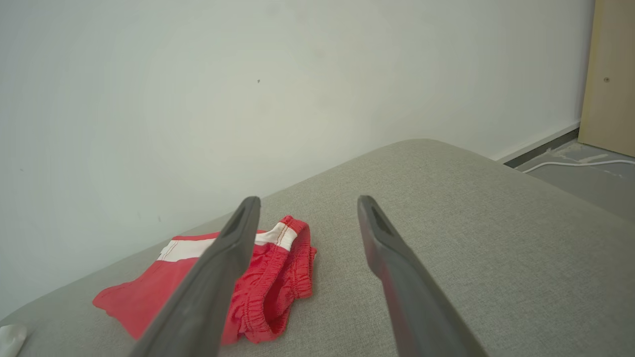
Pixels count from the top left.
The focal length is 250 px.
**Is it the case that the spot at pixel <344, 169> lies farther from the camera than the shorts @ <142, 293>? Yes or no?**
yes

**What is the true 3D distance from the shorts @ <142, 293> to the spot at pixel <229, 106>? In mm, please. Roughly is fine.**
374 mm

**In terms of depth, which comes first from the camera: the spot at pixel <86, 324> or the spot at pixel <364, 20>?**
the spot at pixel <86, 324>

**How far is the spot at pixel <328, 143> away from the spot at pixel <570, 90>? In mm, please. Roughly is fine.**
626 mm

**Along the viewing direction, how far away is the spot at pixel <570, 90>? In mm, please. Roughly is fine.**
607 mm

